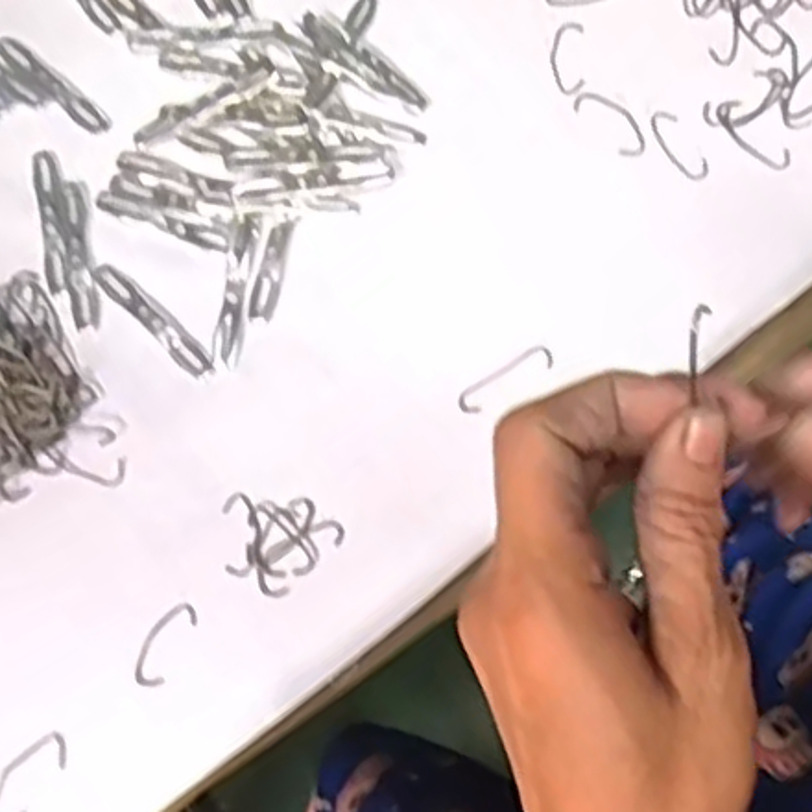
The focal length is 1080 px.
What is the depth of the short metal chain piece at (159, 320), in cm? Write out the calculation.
Edges: (99, 265), (208, 372)
Physical size: about 6.4 cm
Apparent size = sqrt((208 - 99)^2 + (372 - 265)^2) = 153 px
Distance = focal length * physical size / apparent size = 1080 * 6.4 / 153 = 45.2 cm
